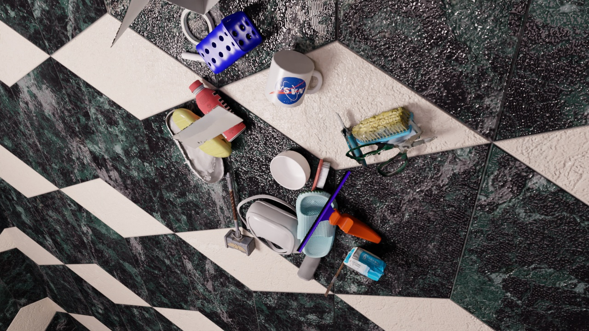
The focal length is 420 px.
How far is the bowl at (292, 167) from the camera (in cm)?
110.1
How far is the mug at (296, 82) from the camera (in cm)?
93.0
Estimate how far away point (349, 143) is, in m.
0.97
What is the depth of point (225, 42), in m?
0.91
